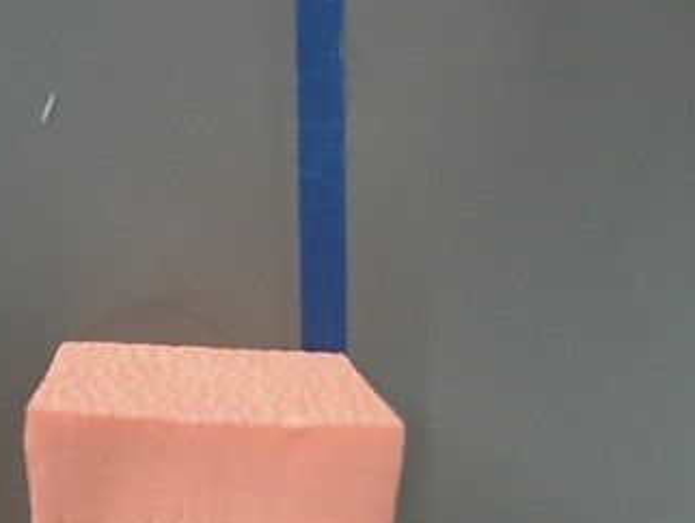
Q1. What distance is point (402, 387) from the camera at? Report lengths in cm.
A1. 21.8 centimetres

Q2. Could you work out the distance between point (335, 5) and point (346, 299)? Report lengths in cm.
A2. 5.9 centimetres

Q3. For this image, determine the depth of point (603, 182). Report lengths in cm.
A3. 22.2 centimetres

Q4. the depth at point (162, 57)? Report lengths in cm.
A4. 20.3 centimetres

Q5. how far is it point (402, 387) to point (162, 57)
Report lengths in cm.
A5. 8.5 centimetres

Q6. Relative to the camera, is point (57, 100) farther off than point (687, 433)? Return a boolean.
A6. false

